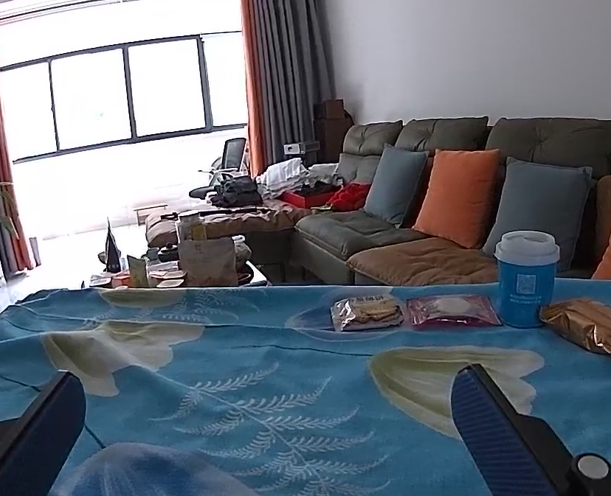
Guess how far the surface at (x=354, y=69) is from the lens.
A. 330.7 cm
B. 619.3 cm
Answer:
A. 330.7 cm
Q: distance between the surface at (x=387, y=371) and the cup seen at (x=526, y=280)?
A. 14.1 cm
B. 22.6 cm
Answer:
A. 14.1 cm
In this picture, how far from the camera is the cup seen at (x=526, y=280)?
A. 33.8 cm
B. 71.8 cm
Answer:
A. 33.8 cm
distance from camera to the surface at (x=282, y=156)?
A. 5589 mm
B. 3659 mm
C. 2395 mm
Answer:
B. 3659 mm
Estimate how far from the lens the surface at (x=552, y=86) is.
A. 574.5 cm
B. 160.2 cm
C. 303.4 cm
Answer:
B. 160.2 cm
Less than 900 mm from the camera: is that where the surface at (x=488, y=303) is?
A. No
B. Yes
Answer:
B. Yes
